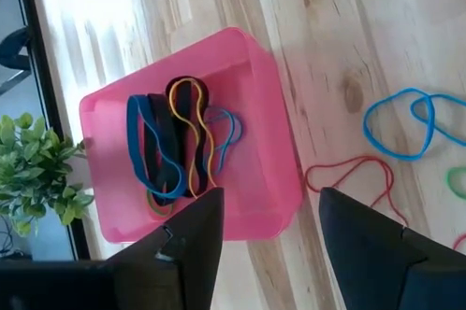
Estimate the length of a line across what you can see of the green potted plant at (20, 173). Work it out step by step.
Physical size ≈ 14.3 cm
Edge pixels: (6, 116), (33, 222)
Size in pixels = √((33 - 6)² + (222 - 116)²) = 109 px
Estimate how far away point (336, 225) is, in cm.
9.0
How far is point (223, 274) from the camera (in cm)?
36.9
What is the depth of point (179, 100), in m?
0.346
